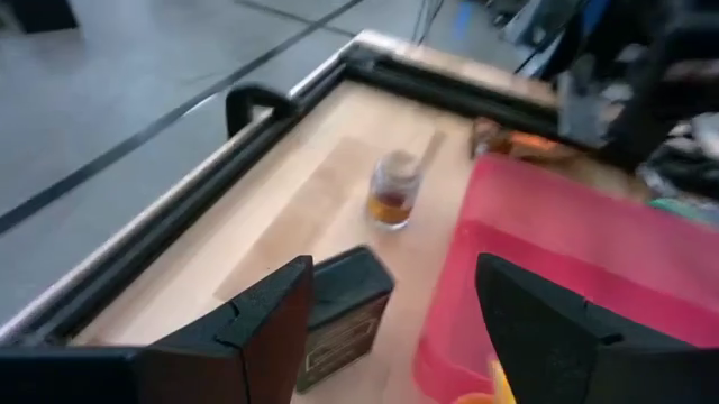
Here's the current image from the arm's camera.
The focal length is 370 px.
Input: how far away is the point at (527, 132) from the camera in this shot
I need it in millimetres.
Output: Roughly 442 mm
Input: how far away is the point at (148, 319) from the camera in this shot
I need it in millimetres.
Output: Roughly 235 mm
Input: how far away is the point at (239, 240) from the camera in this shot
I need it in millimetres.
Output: Roughly 288 mm
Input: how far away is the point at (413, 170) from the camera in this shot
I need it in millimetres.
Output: Roughly 289 mm
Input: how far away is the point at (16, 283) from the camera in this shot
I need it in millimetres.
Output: Roughly 1165 mm
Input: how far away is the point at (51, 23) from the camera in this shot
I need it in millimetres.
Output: Roughly 2267 mm
